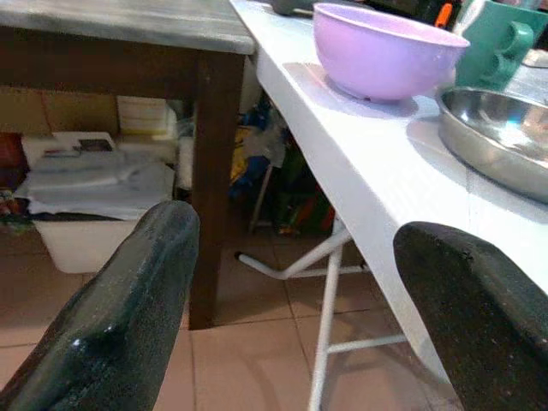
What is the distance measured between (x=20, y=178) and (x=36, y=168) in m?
0.198

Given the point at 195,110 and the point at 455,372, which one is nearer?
the point at 455,372

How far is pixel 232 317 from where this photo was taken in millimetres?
925

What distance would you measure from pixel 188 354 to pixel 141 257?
85.9 centimetres

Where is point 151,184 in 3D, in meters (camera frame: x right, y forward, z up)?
(-0.325, 0.886, 0.053)

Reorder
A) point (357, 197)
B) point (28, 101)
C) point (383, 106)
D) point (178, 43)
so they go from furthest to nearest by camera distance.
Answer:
point (28, 101) > point (178, 43) > point (383, 106) > point (357, 197)

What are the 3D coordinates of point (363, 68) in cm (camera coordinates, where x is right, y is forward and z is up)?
(7.4, 30.2, 11.9)

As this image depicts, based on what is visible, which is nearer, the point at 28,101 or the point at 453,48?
the point at 453,48

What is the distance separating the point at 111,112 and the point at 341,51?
0.804 meters

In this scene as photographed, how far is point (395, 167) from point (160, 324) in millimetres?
212

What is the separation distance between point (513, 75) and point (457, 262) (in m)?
0.360

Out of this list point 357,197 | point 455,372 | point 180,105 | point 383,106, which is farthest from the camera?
point 180,105

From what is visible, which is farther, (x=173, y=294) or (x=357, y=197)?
(x=357, y=197)

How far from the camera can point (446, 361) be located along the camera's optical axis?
7.8cm

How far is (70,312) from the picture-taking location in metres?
0.059

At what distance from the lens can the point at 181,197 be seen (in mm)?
1032

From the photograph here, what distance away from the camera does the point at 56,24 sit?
1.197 feet

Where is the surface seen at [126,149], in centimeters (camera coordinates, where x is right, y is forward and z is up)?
(-41.4, 94.3, 15.2)

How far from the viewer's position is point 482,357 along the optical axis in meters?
0.067

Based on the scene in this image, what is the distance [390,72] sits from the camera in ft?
0.944

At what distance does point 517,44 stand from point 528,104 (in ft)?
0.212

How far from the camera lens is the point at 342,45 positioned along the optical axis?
0.301 m

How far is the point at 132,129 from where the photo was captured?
0.992 m
